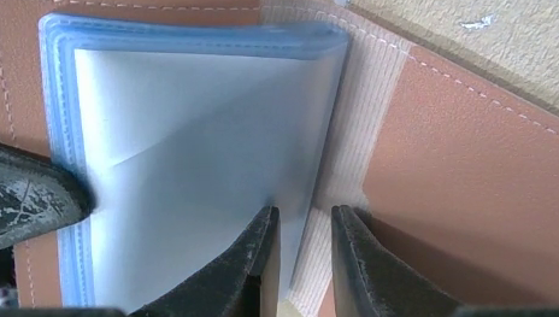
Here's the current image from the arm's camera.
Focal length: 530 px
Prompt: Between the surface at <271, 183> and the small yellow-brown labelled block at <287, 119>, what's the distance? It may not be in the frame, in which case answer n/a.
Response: n/a

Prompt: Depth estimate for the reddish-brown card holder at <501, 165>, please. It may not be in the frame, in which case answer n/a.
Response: Its depth is about 10.9 cm.

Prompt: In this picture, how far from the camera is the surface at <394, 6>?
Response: Maybe 12.1 cm.

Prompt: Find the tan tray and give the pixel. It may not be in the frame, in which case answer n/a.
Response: n/a

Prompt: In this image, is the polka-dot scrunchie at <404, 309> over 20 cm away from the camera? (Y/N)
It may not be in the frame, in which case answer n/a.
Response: n/a

